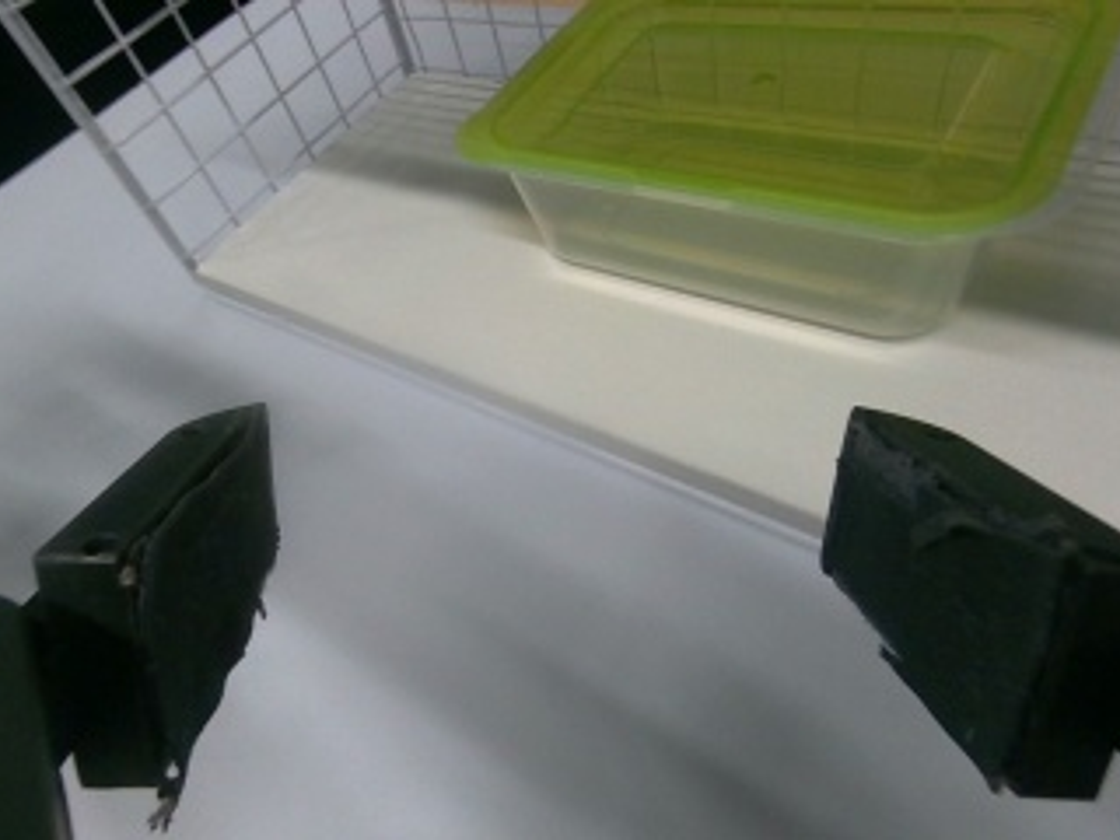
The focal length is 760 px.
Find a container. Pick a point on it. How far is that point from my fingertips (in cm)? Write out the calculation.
Where the fingertips would meet: pixel (535, 463), depth ≈ 11.2 cm
Container: pixel (771, 155), depth ≈ 26.2 cm
Ahead = object depth - fingertip depth = 26.2 - 11.2 = 15.0 cm
Right of the fingertips ≈ 9.4 cm
Down from the fingertips ≈ -9.7 cm
Straight-line distance = √(ahead² + right² + down²) = √(15.0² + 9.4² + (-9.7)²) = 20.2 cm
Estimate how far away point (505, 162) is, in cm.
21.9
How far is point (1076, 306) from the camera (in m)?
0.197
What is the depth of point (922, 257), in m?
0.177
